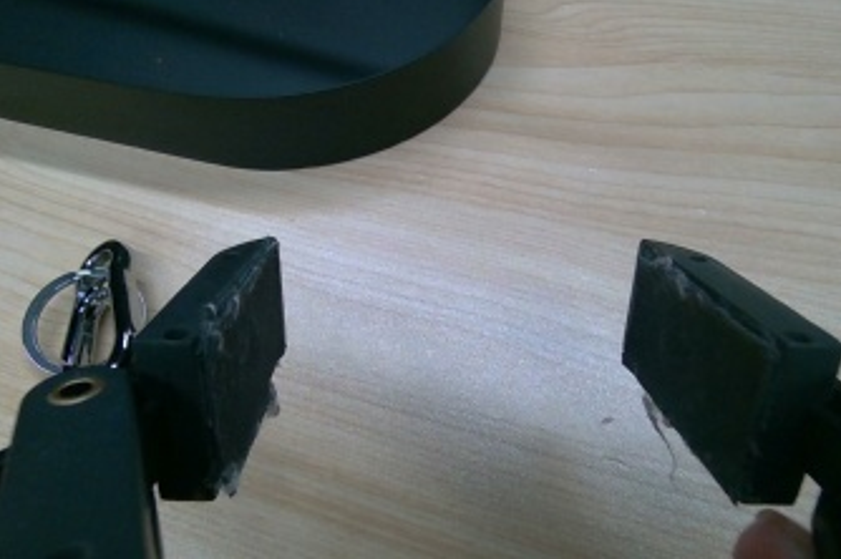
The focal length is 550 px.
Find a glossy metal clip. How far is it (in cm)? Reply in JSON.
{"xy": [101, 278], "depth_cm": 14.6}
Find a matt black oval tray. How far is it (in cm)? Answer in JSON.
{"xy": [242, 61], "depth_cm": 20.1}
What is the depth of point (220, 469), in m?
0.071
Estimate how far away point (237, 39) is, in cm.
20.8
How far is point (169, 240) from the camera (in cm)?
16.1
